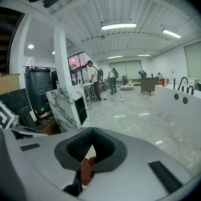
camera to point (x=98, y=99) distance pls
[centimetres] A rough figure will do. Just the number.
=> 254
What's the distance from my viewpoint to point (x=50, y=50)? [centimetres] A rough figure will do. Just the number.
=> 326
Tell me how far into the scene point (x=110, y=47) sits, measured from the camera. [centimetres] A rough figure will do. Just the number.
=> 310
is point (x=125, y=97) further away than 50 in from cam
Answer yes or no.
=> Yes
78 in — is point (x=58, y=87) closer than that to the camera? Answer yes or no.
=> Yes
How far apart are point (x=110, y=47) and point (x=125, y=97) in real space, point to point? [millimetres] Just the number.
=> 3436
